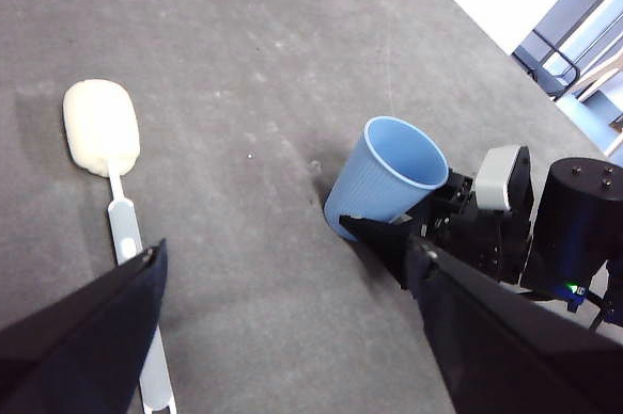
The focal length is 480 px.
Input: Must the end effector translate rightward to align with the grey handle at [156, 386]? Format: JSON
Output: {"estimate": false}
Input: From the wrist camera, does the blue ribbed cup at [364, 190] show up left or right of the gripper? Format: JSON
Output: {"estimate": "right"}
